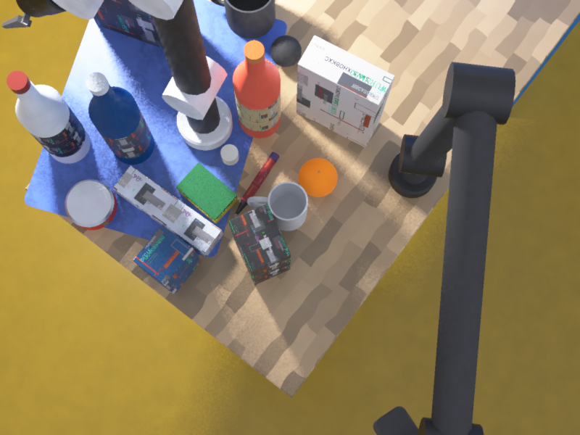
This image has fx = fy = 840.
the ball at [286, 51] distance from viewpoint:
148 cm
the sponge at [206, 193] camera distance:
145 cm
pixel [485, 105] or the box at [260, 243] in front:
pixel [485, 105]
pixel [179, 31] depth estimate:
106 cm
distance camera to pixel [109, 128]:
130 cm
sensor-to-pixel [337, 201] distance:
148 cm
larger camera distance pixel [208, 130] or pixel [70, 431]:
pixel [70, 431]
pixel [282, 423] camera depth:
228 cm
